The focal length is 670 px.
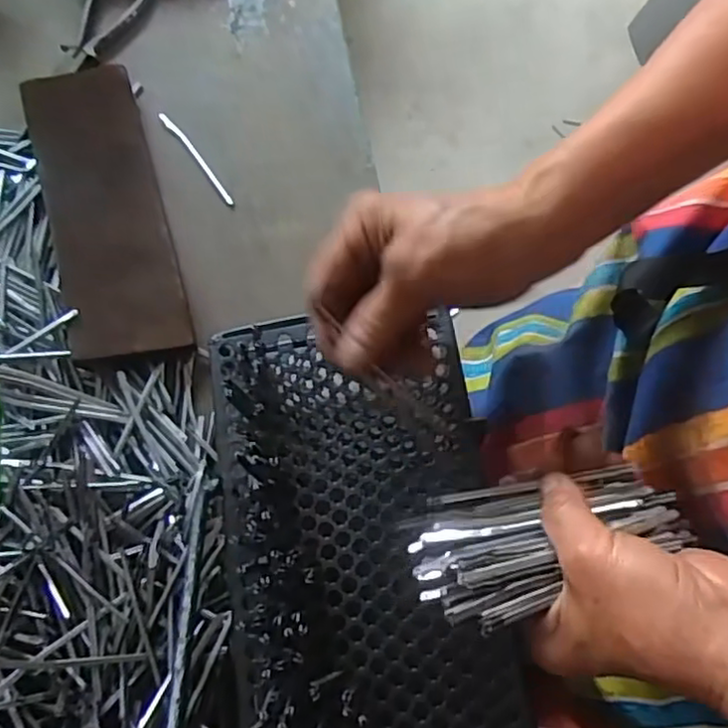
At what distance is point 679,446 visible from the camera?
33.5 cm

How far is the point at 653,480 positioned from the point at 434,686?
160mm

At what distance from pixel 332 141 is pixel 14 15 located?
1.037 feet

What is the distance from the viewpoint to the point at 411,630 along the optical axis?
350 millimetres

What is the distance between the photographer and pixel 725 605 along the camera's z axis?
0.833ft

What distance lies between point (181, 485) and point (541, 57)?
41.38 inches

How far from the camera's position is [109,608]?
394mm

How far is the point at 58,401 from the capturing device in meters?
0.463

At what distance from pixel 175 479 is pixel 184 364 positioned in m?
0.088

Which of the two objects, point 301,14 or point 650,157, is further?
point 301,14

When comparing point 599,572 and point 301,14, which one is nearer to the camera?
point 599,572

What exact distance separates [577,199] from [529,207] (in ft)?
0.069

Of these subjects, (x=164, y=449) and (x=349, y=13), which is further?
(x=349, y=13)

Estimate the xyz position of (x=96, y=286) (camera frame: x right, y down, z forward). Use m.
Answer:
(-0.195, -0.057, 0.490)

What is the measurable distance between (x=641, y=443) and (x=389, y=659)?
0.183 meters

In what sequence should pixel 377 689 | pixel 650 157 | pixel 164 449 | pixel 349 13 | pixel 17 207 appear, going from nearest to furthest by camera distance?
pixel 650 157, pixel 377 689, pixel 164 449, pixel 17 207, pixel 349 13

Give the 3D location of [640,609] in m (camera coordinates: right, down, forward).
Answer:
(0.106, 0.095, 0.259)

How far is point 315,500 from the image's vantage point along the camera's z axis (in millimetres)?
376

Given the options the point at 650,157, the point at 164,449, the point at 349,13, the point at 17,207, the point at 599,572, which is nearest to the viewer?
the point at 599,572

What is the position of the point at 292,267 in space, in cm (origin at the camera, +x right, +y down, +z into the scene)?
(-5.4, -7.3, 50.7)

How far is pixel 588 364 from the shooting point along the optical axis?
429mm

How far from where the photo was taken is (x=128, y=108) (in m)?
0.545

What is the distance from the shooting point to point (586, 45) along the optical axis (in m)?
1.174
